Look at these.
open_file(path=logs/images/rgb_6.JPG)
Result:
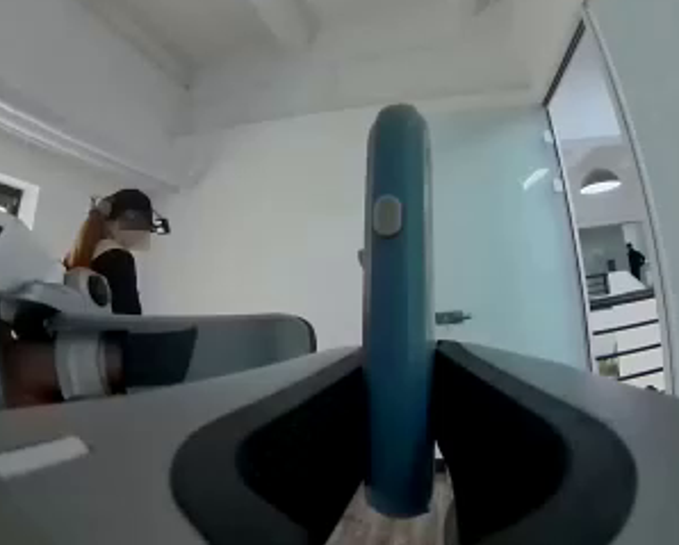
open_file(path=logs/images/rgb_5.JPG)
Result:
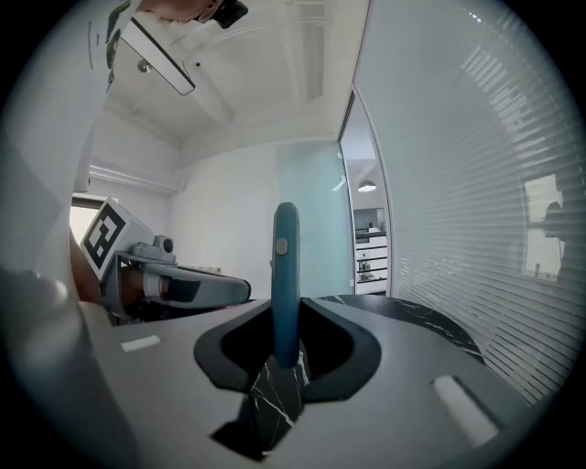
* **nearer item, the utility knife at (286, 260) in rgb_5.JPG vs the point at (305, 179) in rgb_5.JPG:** The utility knife at (286, 260) in rgb_5.JPG.
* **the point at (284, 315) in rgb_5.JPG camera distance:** 8 centimeters.
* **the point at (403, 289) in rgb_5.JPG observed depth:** 68 centimeters.
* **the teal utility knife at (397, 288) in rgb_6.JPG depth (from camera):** 9 centimeters.
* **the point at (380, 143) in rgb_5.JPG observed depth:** 79 centimeters.
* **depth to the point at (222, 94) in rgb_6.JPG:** 288 centimeters.
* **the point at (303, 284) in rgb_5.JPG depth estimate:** 184 centimeters.
